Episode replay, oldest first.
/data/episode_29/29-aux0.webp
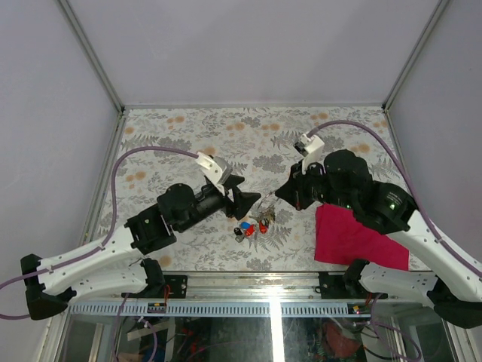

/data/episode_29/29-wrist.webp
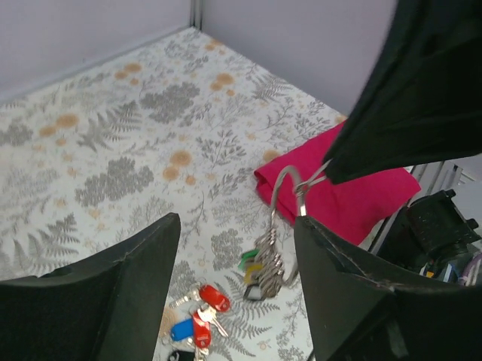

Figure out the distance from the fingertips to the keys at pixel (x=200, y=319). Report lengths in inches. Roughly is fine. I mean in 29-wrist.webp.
12 inches
